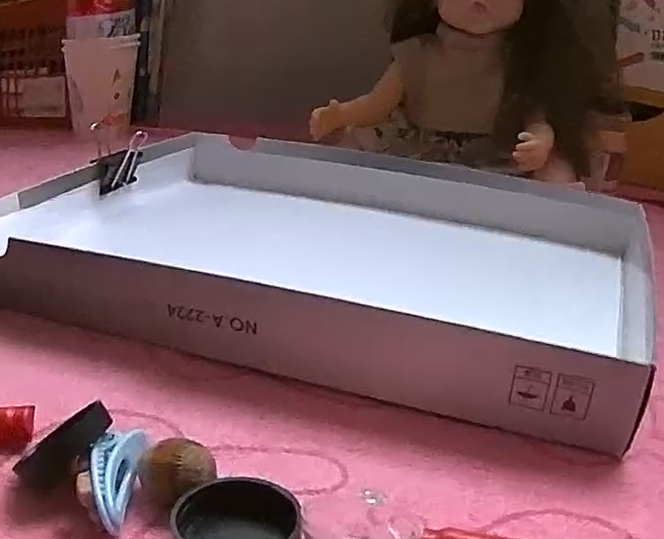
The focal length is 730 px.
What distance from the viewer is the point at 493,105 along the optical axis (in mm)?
528

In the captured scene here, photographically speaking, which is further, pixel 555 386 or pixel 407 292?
pixel 407 292

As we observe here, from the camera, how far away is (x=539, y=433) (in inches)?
8.94

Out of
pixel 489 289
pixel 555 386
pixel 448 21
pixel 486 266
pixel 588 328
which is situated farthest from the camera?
pixel 448 21

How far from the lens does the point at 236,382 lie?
25.5 cm

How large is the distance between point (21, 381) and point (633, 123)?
504mm

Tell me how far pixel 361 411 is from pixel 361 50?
0.465 meters

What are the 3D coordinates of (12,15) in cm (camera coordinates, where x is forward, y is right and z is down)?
(70.4, -34.9, -28.5)

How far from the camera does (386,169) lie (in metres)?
0.455

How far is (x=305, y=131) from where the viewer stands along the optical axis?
2.137ft

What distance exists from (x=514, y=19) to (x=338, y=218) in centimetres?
21.6

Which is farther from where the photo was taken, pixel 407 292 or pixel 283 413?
pixel 407 292

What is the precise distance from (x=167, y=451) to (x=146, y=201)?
0.282 meters

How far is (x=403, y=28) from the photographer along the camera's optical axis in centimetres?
56.1

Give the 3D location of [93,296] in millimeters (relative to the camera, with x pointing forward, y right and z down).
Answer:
(278, -95, 8)

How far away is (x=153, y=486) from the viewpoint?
187 millimetres

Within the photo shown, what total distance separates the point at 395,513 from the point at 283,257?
19.6 cm

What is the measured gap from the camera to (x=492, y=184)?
17.09 inches

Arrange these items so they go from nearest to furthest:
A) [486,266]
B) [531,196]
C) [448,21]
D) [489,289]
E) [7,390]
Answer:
[7,390] < [489,289] < [486,266] < [531,196] < [448,21]

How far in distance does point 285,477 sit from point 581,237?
0.278m

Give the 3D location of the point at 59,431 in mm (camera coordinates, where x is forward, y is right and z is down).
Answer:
(196, -80, 44)

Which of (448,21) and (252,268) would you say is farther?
(448,21)

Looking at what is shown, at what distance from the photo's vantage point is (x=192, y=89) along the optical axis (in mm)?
688
